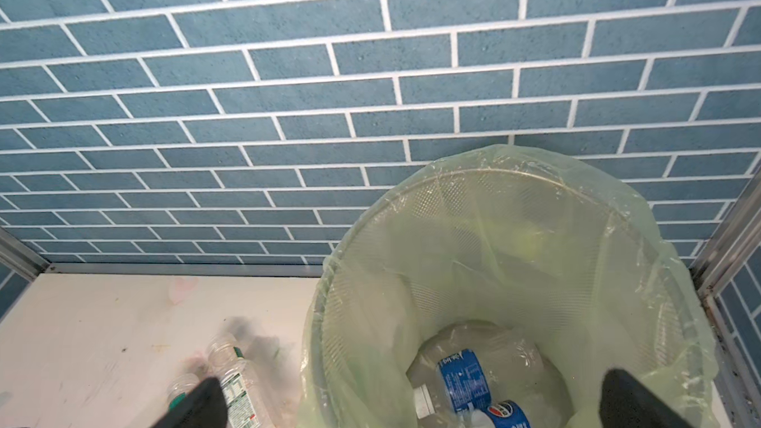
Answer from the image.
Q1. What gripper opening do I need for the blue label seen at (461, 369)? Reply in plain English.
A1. The real width of the blue label seen at (461, 369) is roughly 0.048 m.

